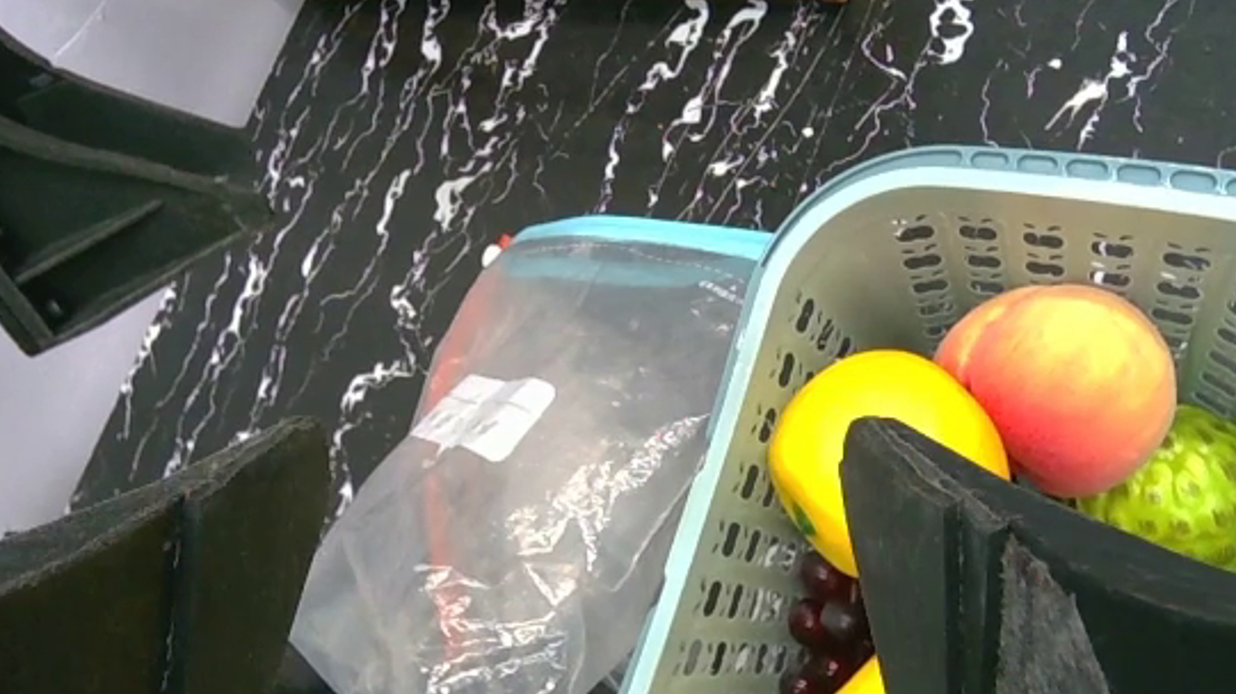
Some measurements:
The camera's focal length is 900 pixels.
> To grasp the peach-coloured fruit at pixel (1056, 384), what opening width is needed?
Approximately 2.5 inches.
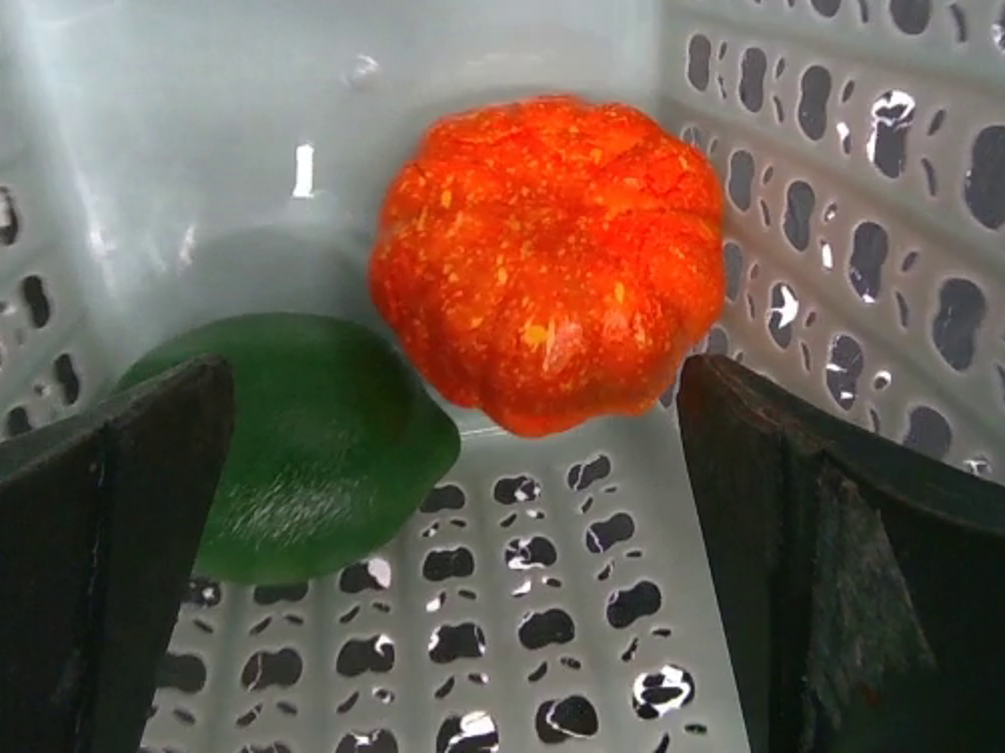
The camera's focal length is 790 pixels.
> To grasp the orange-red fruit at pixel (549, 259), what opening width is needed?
Approximately 3.1 inches.
